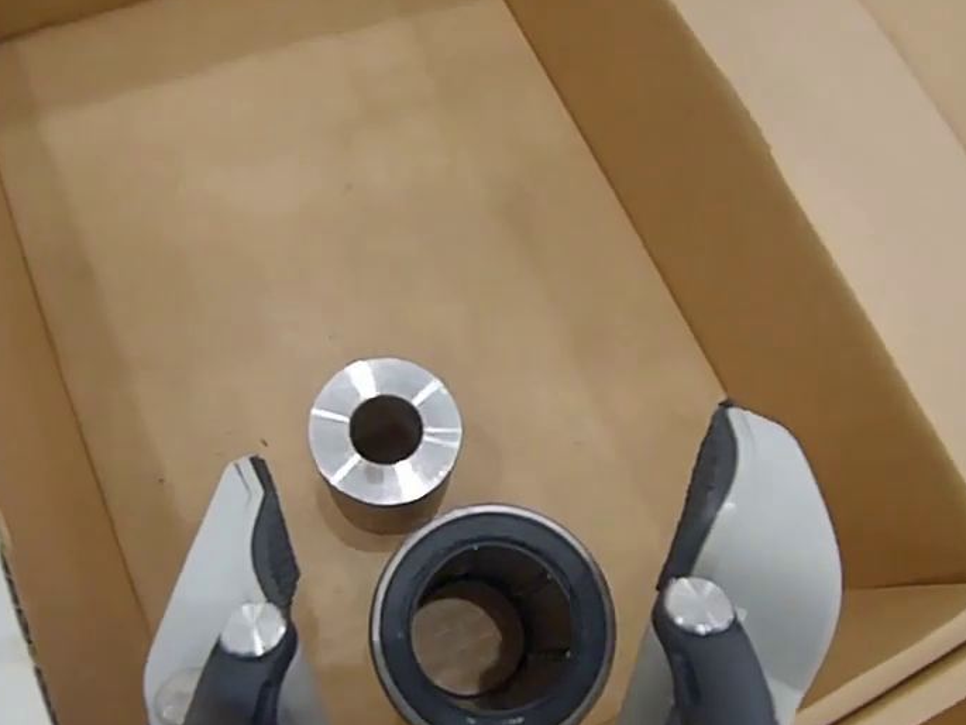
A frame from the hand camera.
Across, is the silver metal bushing at (x=432, y=415) bigger than 1 inch? Reply YES or NO.
YES
